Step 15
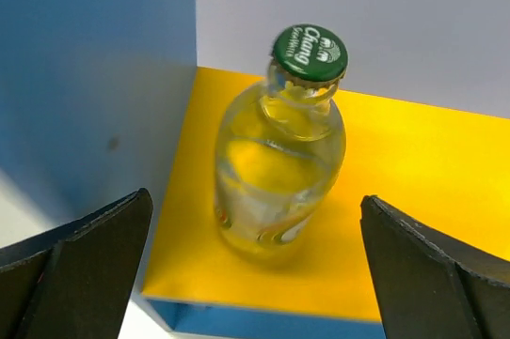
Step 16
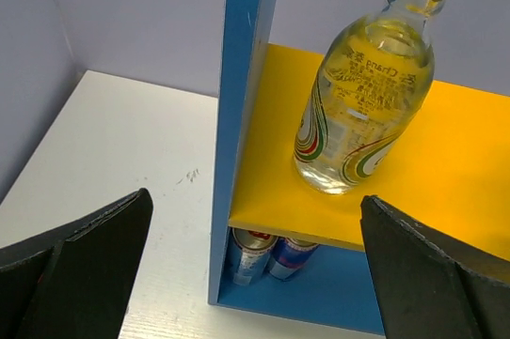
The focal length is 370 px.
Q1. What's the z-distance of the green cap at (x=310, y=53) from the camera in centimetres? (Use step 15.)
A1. 12.8 centimeters.

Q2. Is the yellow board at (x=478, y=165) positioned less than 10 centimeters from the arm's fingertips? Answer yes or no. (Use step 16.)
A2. No.

